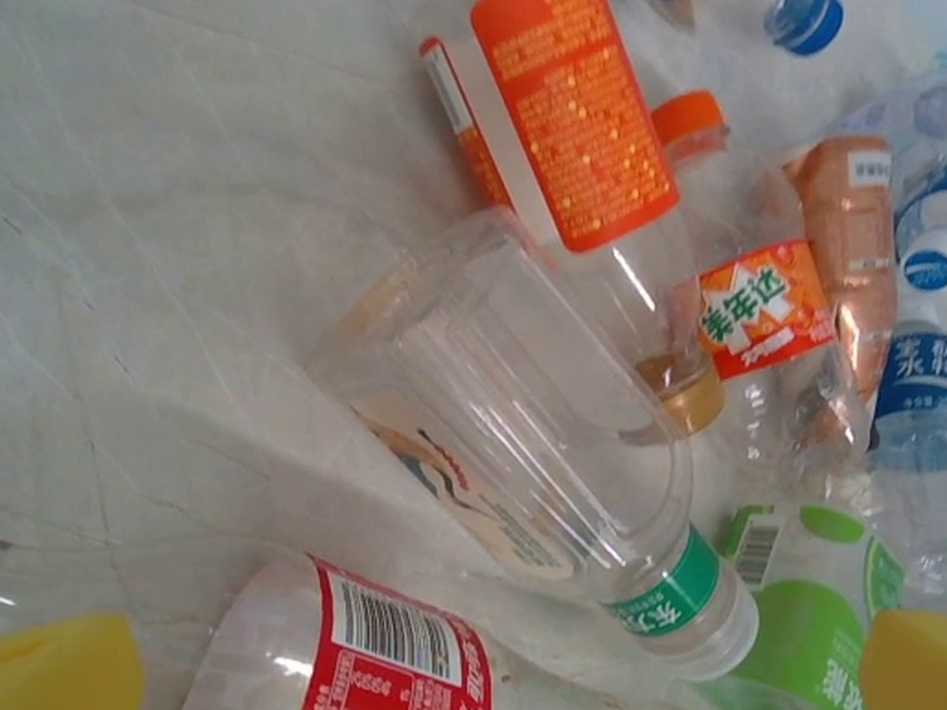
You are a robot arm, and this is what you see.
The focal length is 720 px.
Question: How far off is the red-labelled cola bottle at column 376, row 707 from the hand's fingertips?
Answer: About 6.0 cm.

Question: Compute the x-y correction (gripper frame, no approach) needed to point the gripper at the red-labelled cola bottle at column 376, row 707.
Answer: To line the gripper up with the red-labelled cola bottle at column 376, row 707 in its own frame, it should move 2.4 cm left and 4.6 cm down.

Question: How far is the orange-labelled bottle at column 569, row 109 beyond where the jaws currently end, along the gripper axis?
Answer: Estimated 14.5 cm.

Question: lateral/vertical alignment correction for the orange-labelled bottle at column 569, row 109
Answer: Move 2.1 cm right and 5.1 cm up to align with the orange-labelled bottle at column 569, row 109.

